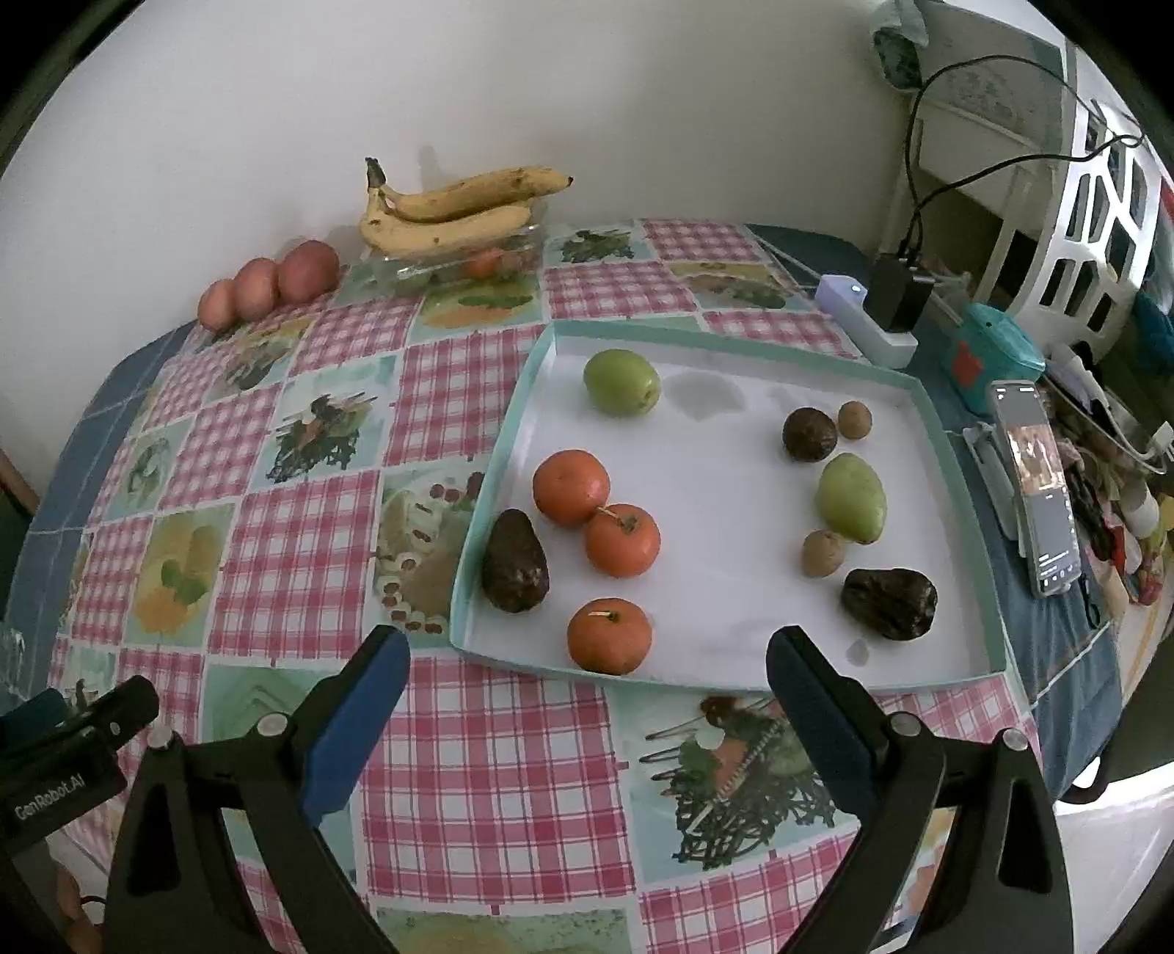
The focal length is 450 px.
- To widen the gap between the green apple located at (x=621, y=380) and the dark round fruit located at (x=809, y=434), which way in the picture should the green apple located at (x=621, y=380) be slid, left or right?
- Left.
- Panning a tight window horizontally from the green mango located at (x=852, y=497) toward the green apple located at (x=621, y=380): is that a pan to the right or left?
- Left.
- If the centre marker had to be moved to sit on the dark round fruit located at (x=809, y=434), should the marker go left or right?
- Right.
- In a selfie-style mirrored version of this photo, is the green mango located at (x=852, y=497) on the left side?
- Yes.
